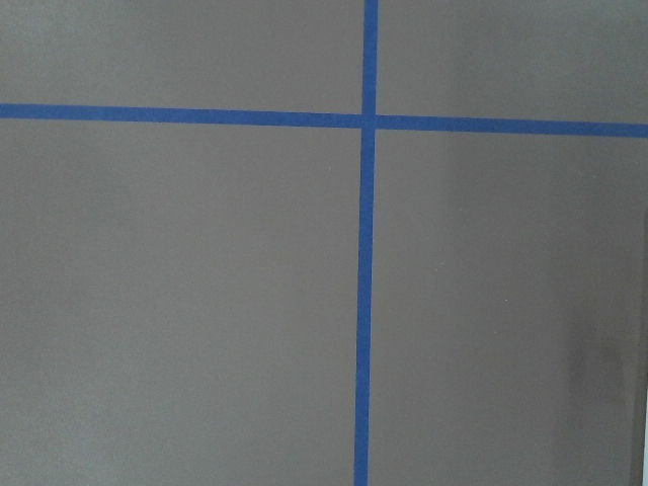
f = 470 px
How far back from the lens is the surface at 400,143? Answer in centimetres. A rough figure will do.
34 cm
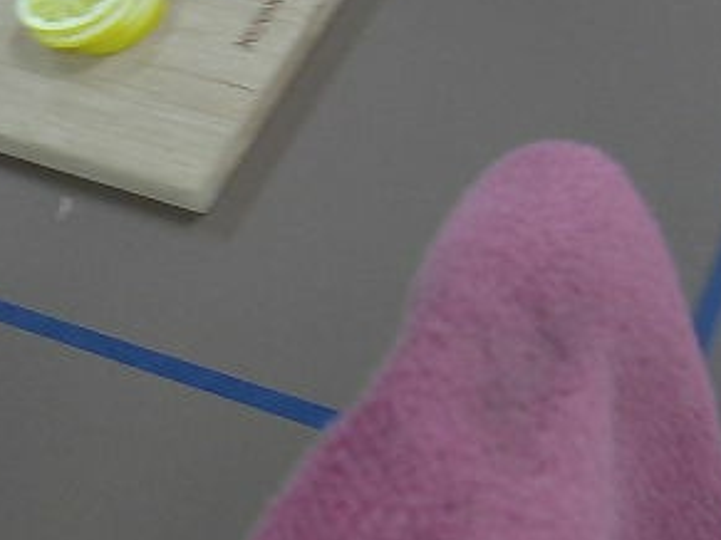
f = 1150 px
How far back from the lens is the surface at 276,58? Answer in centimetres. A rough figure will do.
56 cm
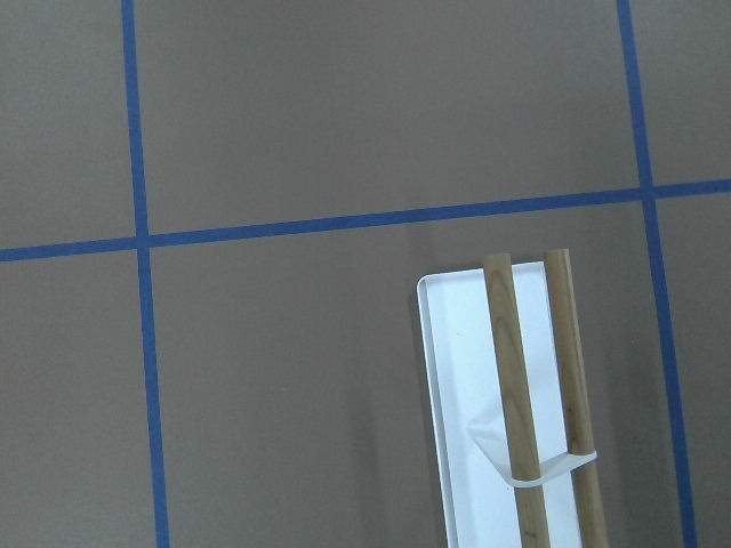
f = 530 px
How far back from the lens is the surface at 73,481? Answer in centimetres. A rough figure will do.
42 cm
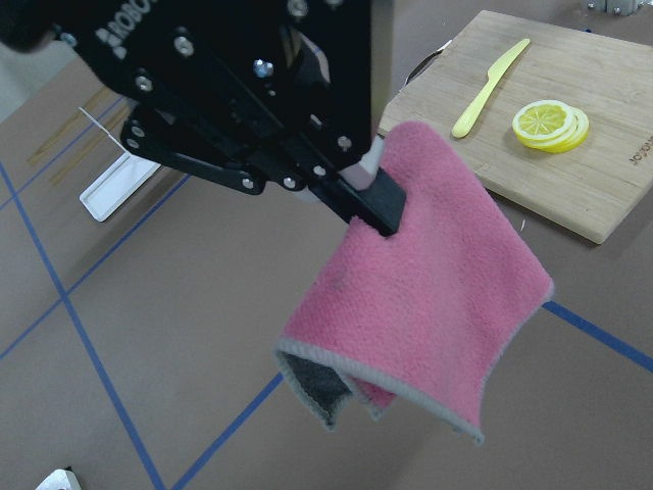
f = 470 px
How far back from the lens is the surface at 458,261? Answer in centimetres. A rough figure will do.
23 cm
